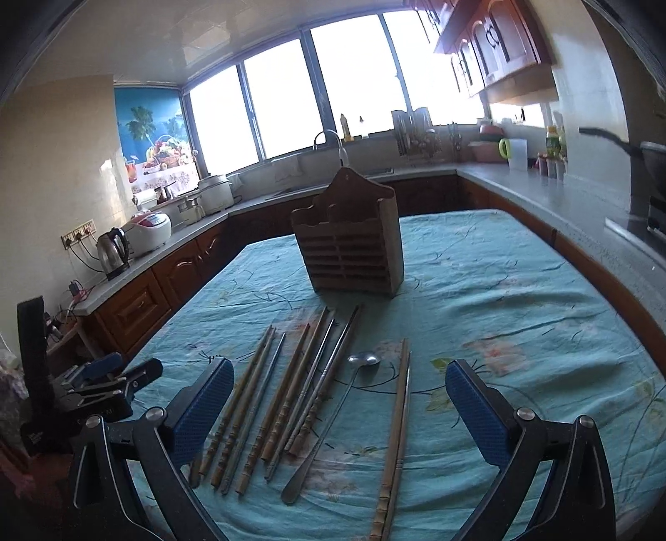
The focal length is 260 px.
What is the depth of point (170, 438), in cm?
5.5
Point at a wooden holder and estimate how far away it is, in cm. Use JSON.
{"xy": [354, 254], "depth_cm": 35.4}
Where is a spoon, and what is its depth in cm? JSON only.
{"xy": [329, 420], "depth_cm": 20.6}
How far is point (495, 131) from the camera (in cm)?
122.1
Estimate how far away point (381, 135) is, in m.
1.59
